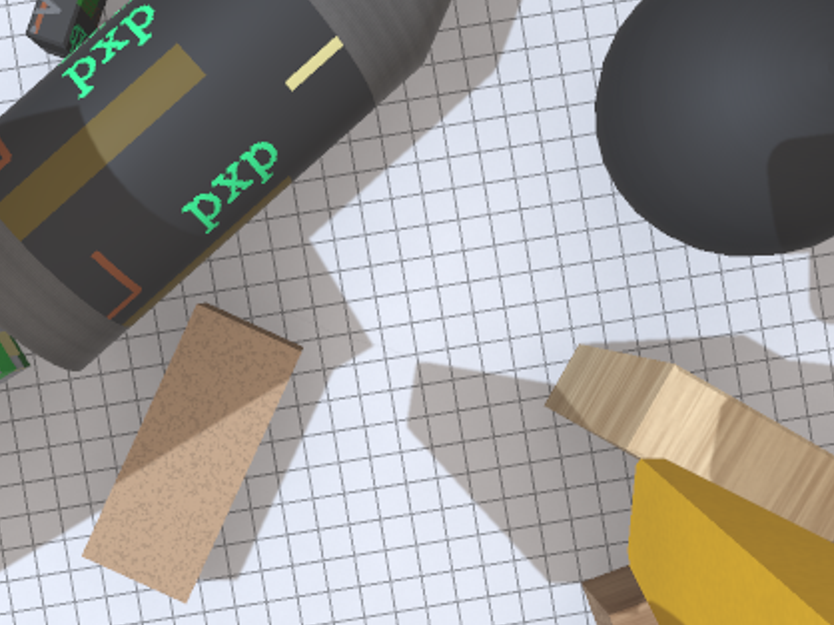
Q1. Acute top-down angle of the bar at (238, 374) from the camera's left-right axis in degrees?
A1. 65°.

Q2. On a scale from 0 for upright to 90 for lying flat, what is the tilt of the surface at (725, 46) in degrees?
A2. 54°.

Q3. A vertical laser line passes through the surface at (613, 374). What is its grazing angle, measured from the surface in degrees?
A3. 0°.

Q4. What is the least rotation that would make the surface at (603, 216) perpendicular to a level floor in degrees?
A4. 90°.

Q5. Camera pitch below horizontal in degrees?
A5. 84°.

